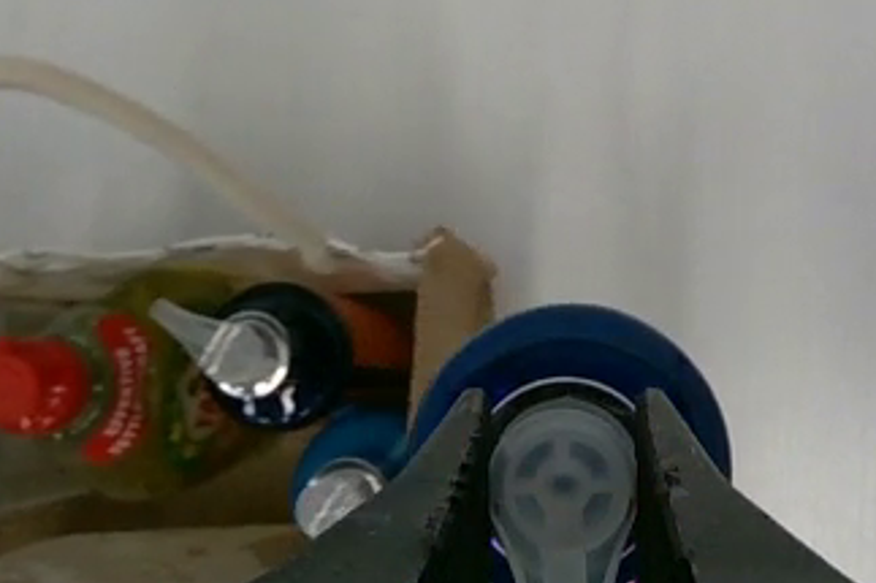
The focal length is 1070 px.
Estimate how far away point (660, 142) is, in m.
0.532
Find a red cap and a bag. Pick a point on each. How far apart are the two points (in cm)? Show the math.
Red cap: pixel (28, 383), depth ≈ 31.7 cm
Bag: pixel (438, 277), depth ≈ 38.8 cm
Offset in the image plane ≈ 11.7 cm
Depth offset = 38.8 - 31.7 = 7.1 cm
Distance = sqrt(offset in the image plane^2 + depth offset^2) = sqrt(11.7^2 + 7.1^2) = 13.7 cm
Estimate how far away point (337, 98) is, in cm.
53.5
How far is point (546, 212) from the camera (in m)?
0.528
